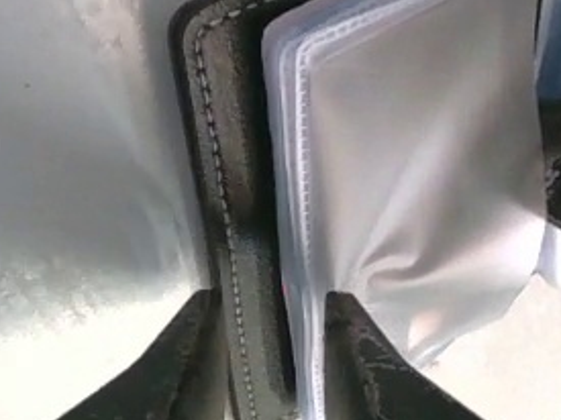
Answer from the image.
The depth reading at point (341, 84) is 13.4 cm.
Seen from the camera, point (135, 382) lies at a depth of 10.2 cm.
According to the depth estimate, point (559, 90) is 16.9 cm from the camera.
